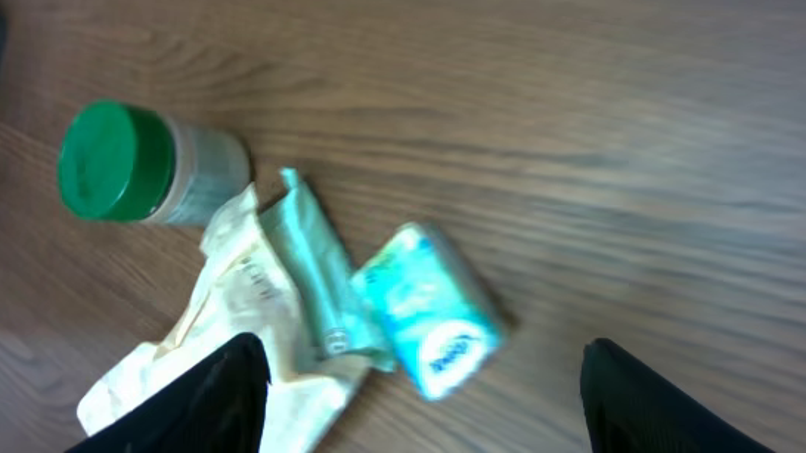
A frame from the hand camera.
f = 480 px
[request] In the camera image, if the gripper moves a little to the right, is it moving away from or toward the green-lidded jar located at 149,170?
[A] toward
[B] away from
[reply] B
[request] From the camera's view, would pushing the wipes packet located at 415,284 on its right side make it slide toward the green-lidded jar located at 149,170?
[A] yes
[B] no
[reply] A
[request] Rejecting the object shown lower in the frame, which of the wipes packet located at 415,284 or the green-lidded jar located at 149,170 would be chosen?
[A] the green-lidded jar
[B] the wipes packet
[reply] A
